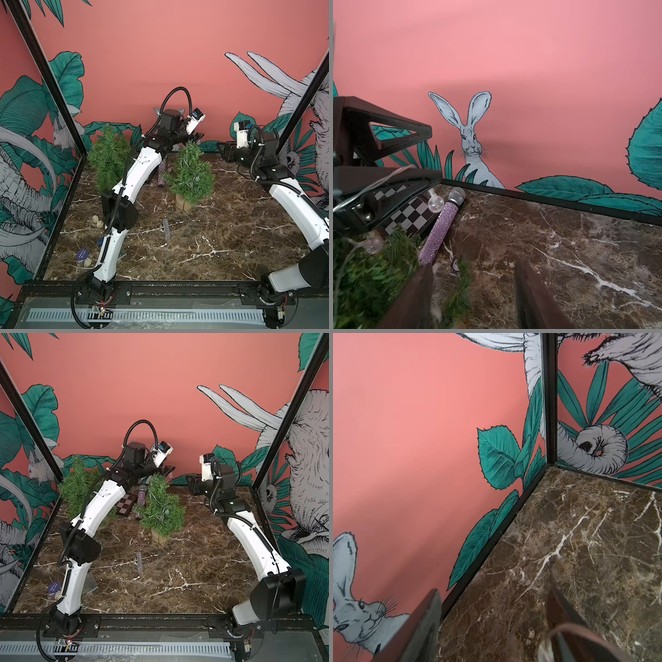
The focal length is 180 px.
Input: What distance lies between the glittery purple microphone near column 440, row 227 and the tips of the gripper?
Output: 41.5 centimetres
